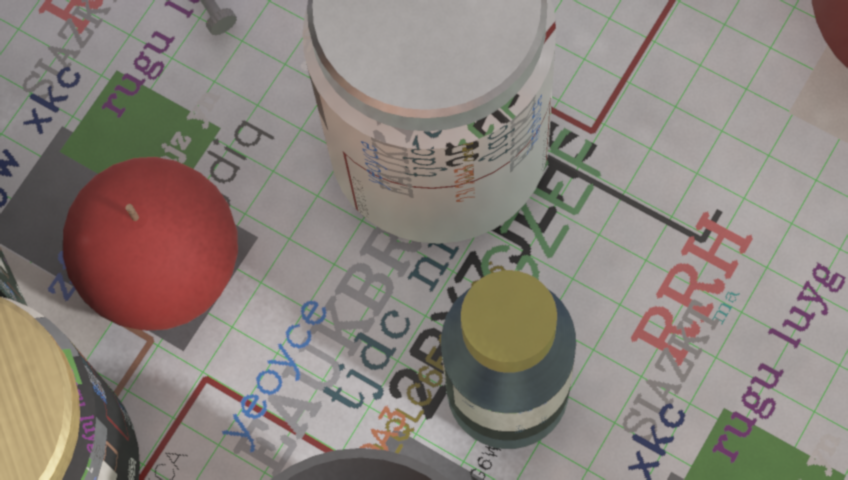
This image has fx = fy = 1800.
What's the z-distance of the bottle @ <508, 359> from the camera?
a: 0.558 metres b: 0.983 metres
a
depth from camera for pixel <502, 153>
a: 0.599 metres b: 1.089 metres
a
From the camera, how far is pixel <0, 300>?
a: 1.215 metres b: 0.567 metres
b
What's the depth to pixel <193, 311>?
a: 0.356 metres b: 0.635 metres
b
